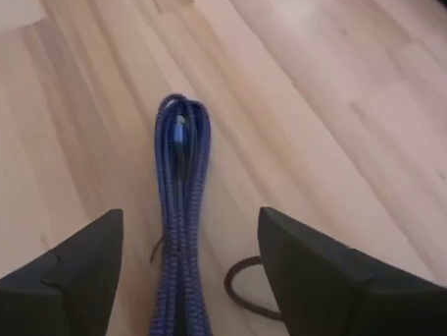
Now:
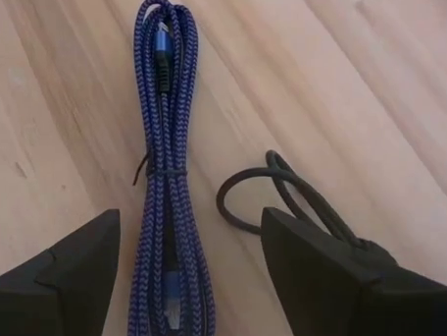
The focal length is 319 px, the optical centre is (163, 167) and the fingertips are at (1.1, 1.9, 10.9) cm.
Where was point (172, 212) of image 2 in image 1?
[185, 294]
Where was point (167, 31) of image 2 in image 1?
[184, 123]
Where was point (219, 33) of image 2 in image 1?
[232, 129]
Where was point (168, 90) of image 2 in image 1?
[183, 177]
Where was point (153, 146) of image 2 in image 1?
[168, 228]
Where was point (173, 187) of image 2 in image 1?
[186, 268]
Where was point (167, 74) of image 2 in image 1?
[183, 163]
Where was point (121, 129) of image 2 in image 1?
[140, 211]
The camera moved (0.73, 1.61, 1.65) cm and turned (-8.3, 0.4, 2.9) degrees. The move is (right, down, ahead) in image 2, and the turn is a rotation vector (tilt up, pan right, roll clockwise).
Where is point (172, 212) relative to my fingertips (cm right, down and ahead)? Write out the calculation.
Same point in image 1: (185, 294)
Lens distortion: small
Corrected for the turn = (185, 294) rotated by (8.3, -0.4, -2.9) degrees = (187, 242)
Shift in y = 242 - 212 = 30 px
Pixels from centre = 242 - 167 = 75 px
Depth = (focal length * move down - pixels from centre * move ahead) / shift = (319 * 1.61 - 75 * 1.65) / 30 = (513.59 - 123.75) / 30 = 389.84 / 30 = 13.0 cm
Right of the camera = (x - centre x) * depth / focal length = (172 - 163) * 13.0 / 319 = 0.4 cm
Down from the camera = (y - centre y) * depth / focal length = (212 - 167) * 13.0 / 319 = 1.8 cm
Offset = (right, down, depth) - fingertips = (0.4, 1.8, 13.0) - (1.1, 1.9, 10.9) = (-0.7, -0.1, 2.1) cm
Is that point where the fingertips would close? no
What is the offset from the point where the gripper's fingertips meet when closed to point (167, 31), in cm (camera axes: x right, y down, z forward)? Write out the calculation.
Same point in image 1: (184, 123)
Lens distortion: small
Corrected for the turn = (184, 123) rotated by (8.3, -0.4, -2.9) degrees = (179, 74)
Shift in y = 74 - 31 = 43 px
Pixels from centre = 74 - 167 = -93 px
Depth = (focal length * move down - pixels from centre * move ahead) / shift = (319 * 1.61 - (-93) * 1.65) / 43 = (513.59 - (-153.45)) / 43 = 667.04 / 43 = 15.5 cm
Right of the camera = (x - centre x) * depth / focal length = (167 - 163) * 15.5 / 319 = 0.2 cm
Down from the camera = (y - centre y) * depth / focal length = (31 - 167) * 15.5 / 319 = -6.6 cm
Offset = (right, down, depth) - fingertips = (0.2, -6.6, 15.5) - (1.1, 1.9, 10.9) = (-0.9, -8.5, 4.6) cm
Is that point where the fingertips would close? no
